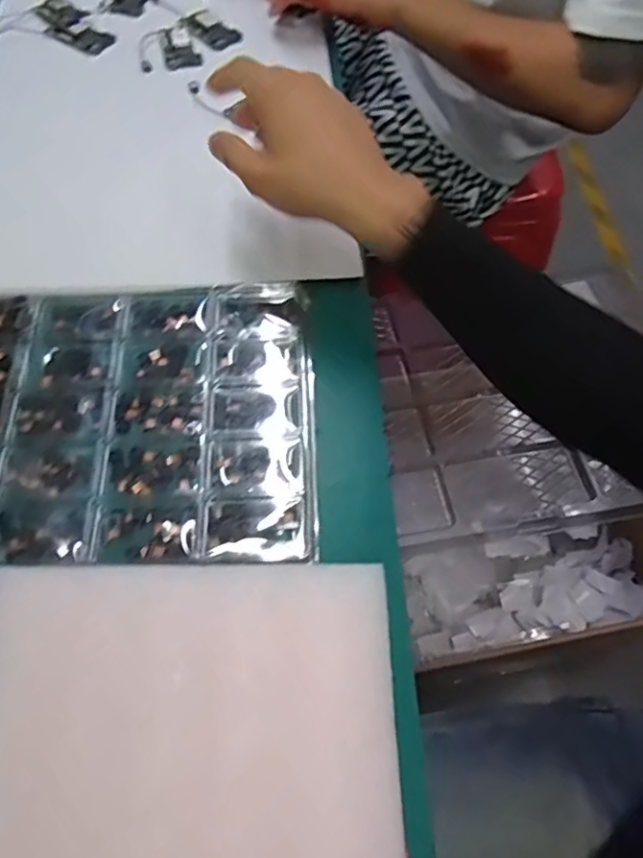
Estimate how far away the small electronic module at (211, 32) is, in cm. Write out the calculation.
Edge pixels: (188, 14), (235, 44)
Real span ≈ 6.0 cm
Span in the image = √((235 - 188)² + (44 - 14)²) = 56 px
Focal length ≈ 580 px
Distance = focal length · real span / span in the image = 580 · 6.0 / 56 = 62.1 cm
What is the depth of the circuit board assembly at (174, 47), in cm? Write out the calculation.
Edge pixels: (138, 55), (202, 55)
Real span ≈ 6.6 cm
Span in the image = 202 - 138 = 64 px
Distance = focal length · real span / span in the image = 580 · 6.6 / 64 = 59.8 cm
